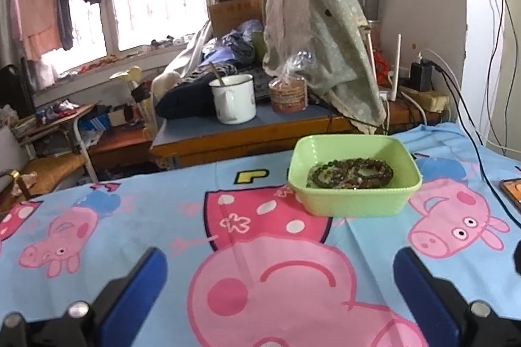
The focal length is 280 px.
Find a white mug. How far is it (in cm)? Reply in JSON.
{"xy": [235, 96], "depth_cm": 52.5}
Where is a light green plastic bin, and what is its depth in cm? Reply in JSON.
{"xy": [316, 149], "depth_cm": 45.9}
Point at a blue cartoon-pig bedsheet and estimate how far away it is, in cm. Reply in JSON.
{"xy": [280, 344], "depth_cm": 21.5}
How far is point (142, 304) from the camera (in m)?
0.09
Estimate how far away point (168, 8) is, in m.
1.60
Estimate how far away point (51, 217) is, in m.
0.39
